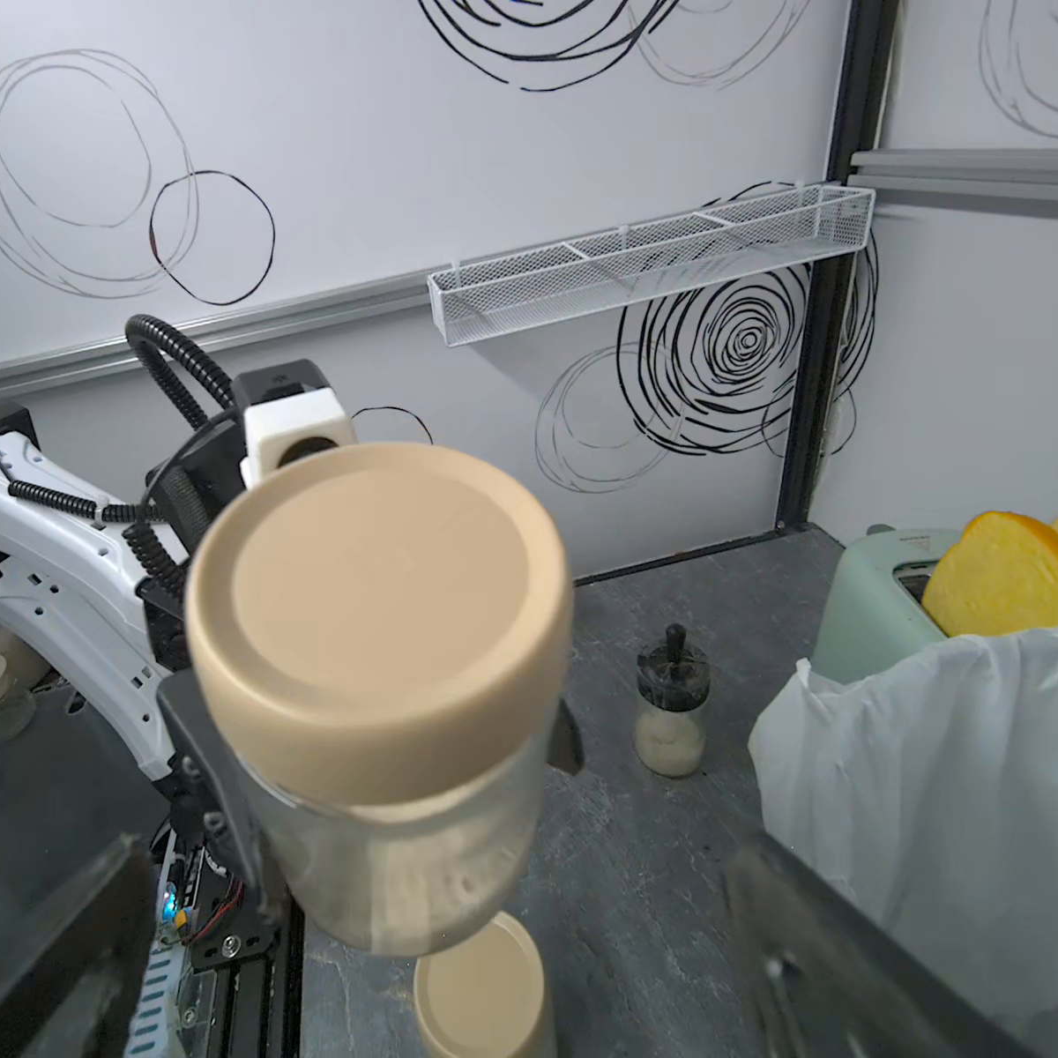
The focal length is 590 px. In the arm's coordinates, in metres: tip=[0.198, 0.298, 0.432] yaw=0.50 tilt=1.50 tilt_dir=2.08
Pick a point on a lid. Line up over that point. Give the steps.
Lid: pixel (375, 632)
Spot straight below the gripper: below the picture
Error right in the picture ≈ -0.011 m
Error up in the picture ≈ 0.030 m
Picture right, in the arm's axes = (cos(yaw), sin(yaw)) = (cos(0.50), sin(0.50)) = (0.878, 0.479)
Picture up, in the arm's axes = (-sin(yaw), cos(yaw)) = (-0.479, 0.878)
Move = error right · picture right + error up · picture up = -0.011 · (0.878, 0.479) + 0.030 · (-0.479, 0.878) = (-0.024, 0.021) m
Target = tip + move = (0.198, 0.298) + (-0.024, 0.021) = (0.174, 0.319) m
Length of the move = √((-0.024)² + 0.021²) = 0.032 m
Lined up before the move (within 0.02 m)? 0.032 ≥ 0.02, so no
